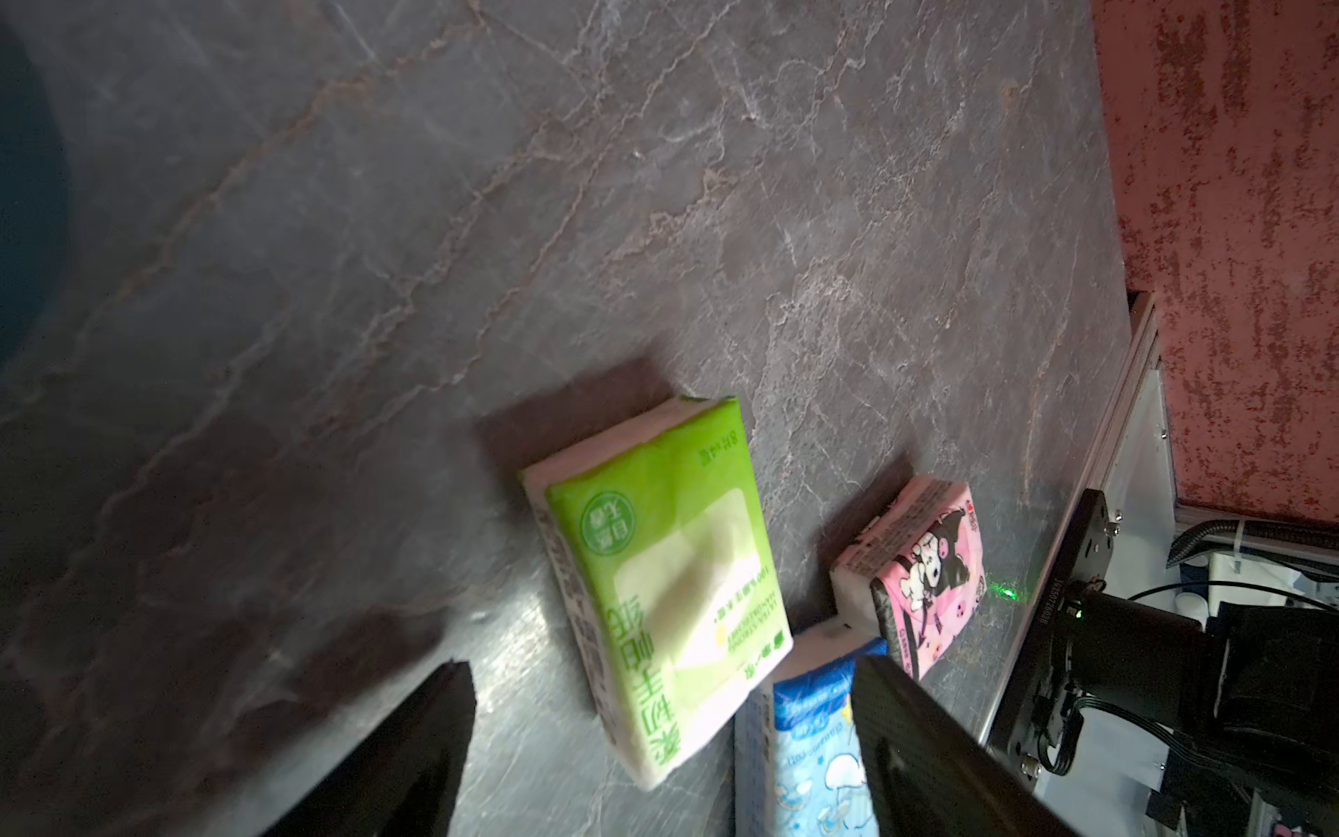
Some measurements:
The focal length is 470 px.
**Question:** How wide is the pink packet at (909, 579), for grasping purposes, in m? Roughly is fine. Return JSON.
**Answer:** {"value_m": 0.06}

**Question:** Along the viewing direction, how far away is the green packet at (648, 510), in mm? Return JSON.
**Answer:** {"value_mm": 102}

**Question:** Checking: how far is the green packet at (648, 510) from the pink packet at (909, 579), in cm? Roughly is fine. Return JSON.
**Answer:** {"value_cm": 12}

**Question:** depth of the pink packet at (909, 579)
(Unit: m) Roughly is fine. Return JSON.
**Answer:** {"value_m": 0.17}

